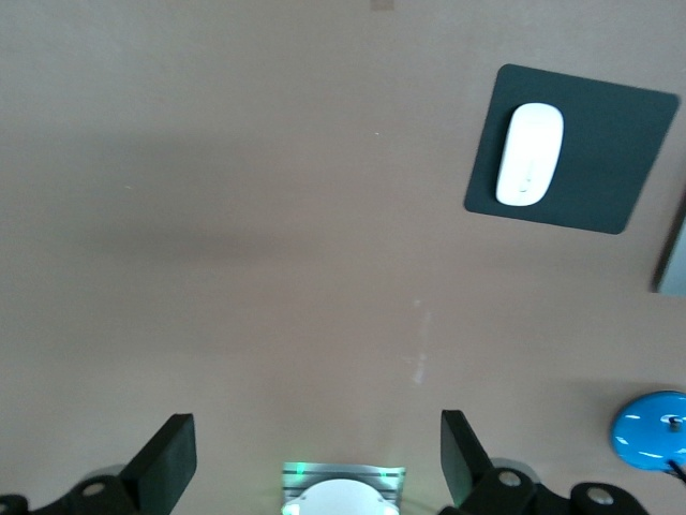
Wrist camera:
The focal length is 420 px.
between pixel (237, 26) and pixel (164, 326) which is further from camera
pixel (164, 326)

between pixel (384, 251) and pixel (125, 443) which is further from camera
pixel (125, 443)

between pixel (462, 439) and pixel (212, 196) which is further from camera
pixel (212, 196)

